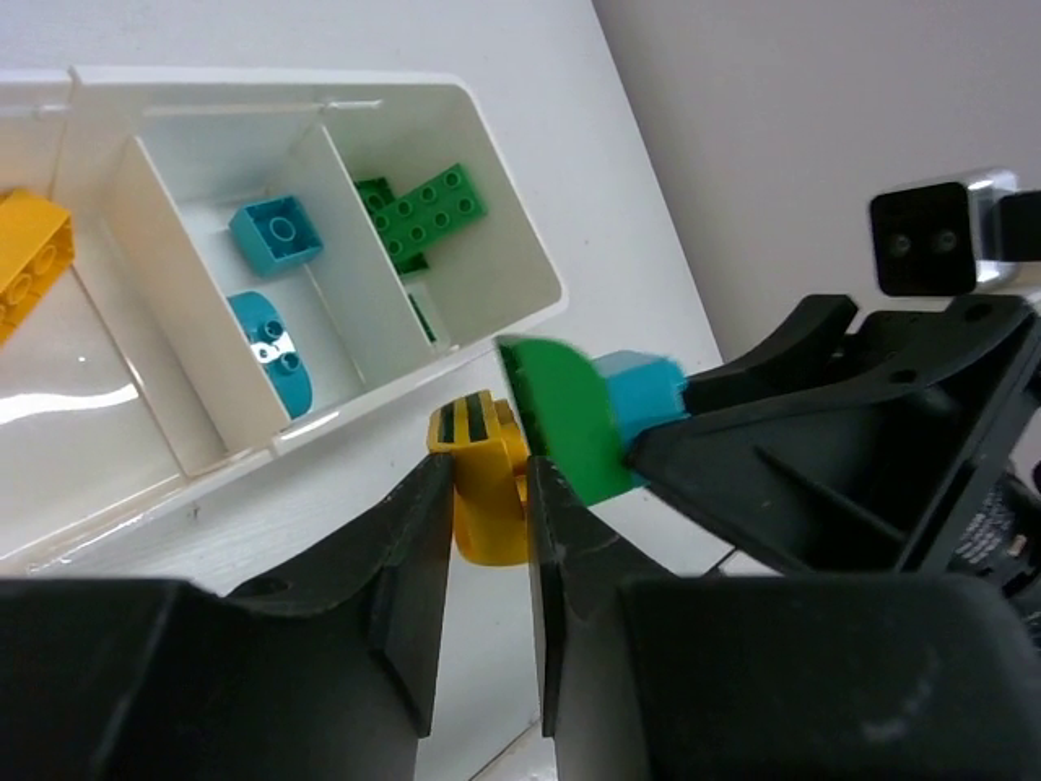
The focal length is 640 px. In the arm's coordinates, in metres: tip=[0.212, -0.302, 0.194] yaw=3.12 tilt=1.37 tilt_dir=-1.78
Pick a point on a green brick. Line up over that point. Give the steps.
Green brick: at (446, 204)
Spot straight below the gripper: (498, 469)
Error right in the picture ≈ 0.068 m, ignoring height (the point only appears left of the landing spot because of the viewpoint)
Error up in the picture ≈ 0.200 m
Picture right, in the arm's axes = (cos(yaw), sin(yaw)) = (cos(3.12), sin(3.12)) = (-1.000, 0.022)
Picture up, in the arm's axes = (-sin(yaw), cos(yaw)) = (-0.022, -1.000)
Move = error right × picture right + error up × picture up = 0.068 × (-1.000, 0.022) + 0.200 × (-0.022, -1.000) = (-0.072, -0.199) m
New position = tip + move = (0.212, -0.302) + (-0.072, -0.199) = (0.140, -0.501) m
Distance to move = √((-0.072)² + (-0.199)²) = 0.212 m
Already lined up (within 0.02 m)? 0.212 ≥ 0.02, so no
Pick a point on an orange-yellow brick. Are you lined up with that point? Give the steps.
Orange-yellow brick: at (38, 251)
Spot straight below the gripper: (498, 469)
Error right in the picture ≈ -0.096 m
Error up in the picture ≈ 0.100 m
Picture right, in the arm's axes = (cos(yaw), sin(yaw)) = (cos(3.12), sin(3.12)) = (-1.000, 0.022)
Picture up, in the arm's axes = (-sin(yaw), cos(yaw)) = (-0.022, -1.000)
Move = error right × picture right + error up × picture up = -0.096 × (-1.000, 0.022) + 0.100 × (-0.022, -1.000) = (0.094, -0.102) m
New position = tip + move = (0.212, -0.302) + (0.094, -0.102) = (0.306, -0.404) m
Distance to move = √(0.094² + (-0.102)²) = 0.139 m
Lined up (within 0.02 m)? 0.139 ≥ 0.02, so no
